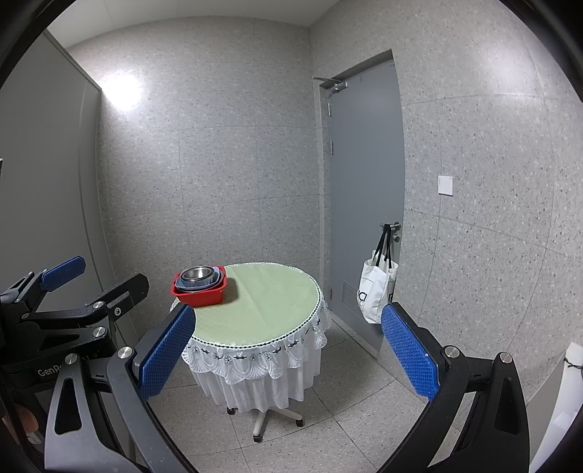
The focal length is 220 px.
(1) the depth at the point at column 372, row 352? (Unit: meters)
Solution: 1.52 meters
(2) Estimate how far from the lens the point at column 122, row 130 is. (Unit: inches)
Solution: 46 inches
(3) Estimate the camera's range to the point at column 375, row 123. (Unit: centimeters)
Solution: 126 centimeters
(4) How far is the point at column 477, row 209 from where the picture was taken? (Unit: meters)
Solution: 0.72 meters
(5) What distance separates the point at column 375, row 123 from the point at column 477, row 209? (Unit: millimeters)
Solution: 867 millimeters
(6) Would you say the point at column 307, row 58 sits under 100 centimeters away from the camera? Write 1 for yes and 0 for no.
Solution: 0
